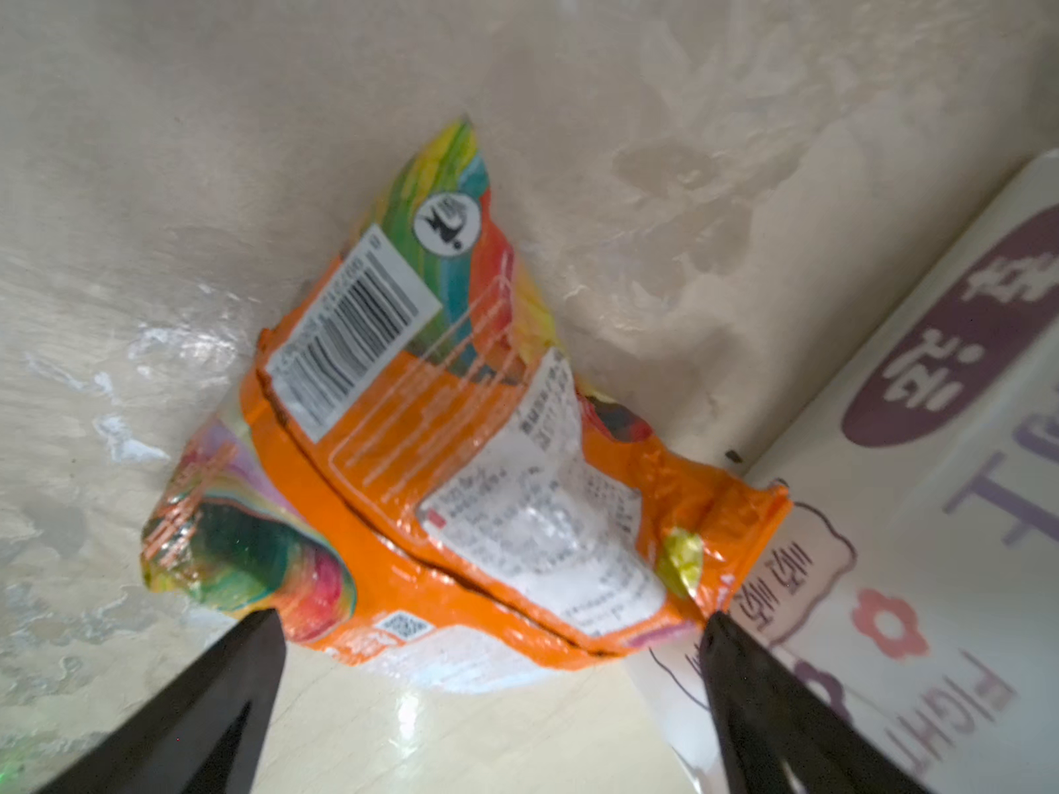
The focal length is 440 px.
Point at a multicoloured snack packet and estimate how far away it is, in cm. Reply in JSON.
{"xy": [470, 530], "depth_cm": 8.6}
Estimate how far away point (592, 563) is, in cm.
9.3
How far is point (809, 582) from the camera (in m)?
0.118
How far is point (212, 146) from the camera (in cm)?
9.6
